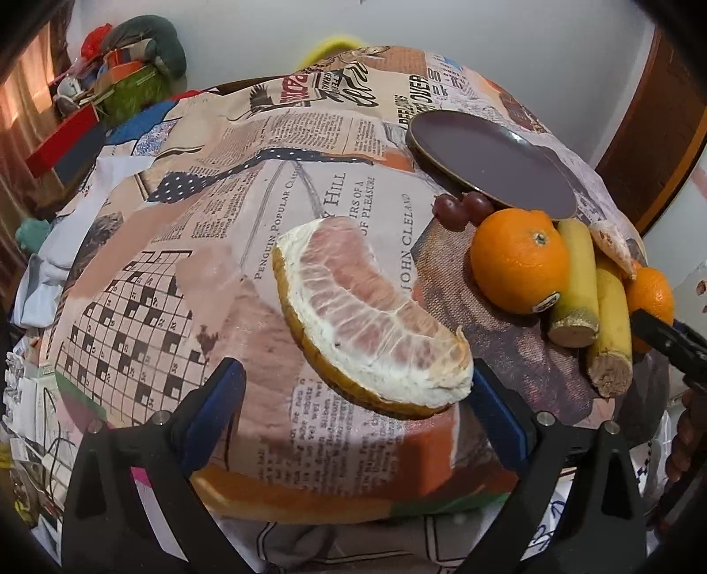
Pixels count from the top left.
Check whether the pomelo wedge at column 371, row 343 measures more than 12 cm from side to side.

No

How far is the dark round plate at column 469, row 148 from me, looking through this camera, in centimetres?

About 24.6 cm

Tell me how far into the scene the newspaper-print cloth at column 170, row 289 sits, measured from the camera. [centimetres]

About 12.8 cm

